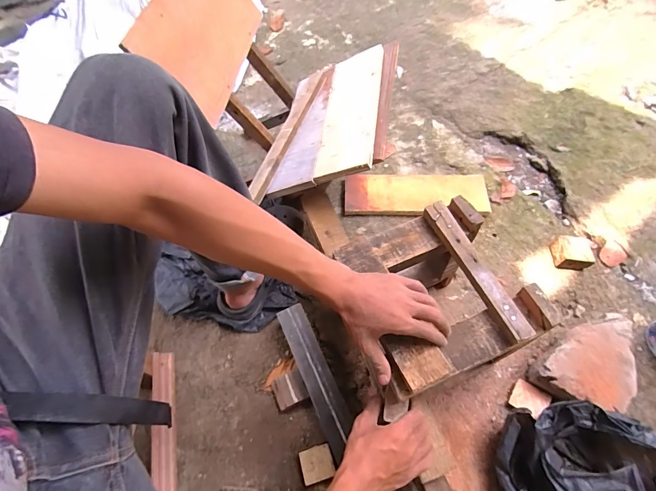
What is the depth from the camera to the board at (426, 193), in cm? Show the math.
Edges: (344, 194), (488, 195)
Physical size parallel to the image plane: about 36.1 cm
Size in the image = sqrt((488 - 344)^2 + (195 - 194)^2) = 144 px
Focal length: about 350 px
Depth = focal length * physical size / size in the image = 350 * 36.1 / 144 = 87.7 cm
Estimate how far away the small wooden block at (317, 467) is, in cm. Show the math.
Edges: (311, 447), (321, 482)
Physical size parallel to the image plane: about 6.4 cm
Size in the image = sqrt((321 - 311)^2 + (482 - 447)^2) = 36 px
Depth = focal length * physical size / size in the image = 350 * 6.4 / 36 = 62.2 cm
